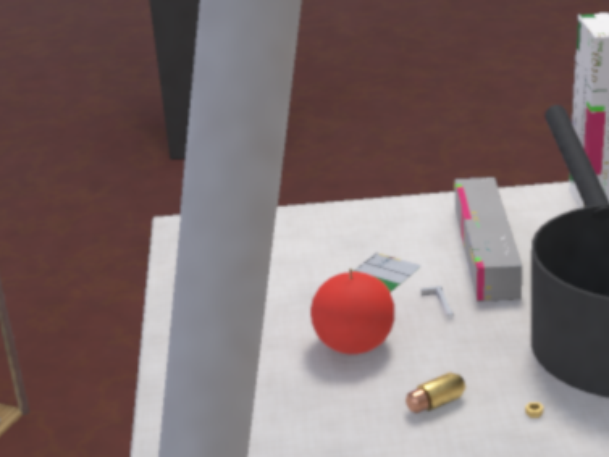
Tell me the distance between the spot at (579, 267) and the plug at (435, 393). (Unit: cm) Roughly is fine.
Answer:
22 cm
depth of the plug at (435, 393)
(Unit: cm) Roughly is fine.
Answer:
91 cm
which of the spot at (579, 267) and the spot at (68, 264) does the camera see from farther away
Answer:
The spot at (68, 264)
Tell me the distance from the camera to the spot at (188, 440). (Unit: cm) Roughly is fine.
Answer:
52 cm
What depth would a depth sensor at the camera report for the spot at (445, 302)? (Unit: cm) Roughly is fine.
Answer:
106 cm
how far away is the spot at (335, 339) from the camera in this shot
(Unit: cm) Roughly is fine.
Answer:
97 cm
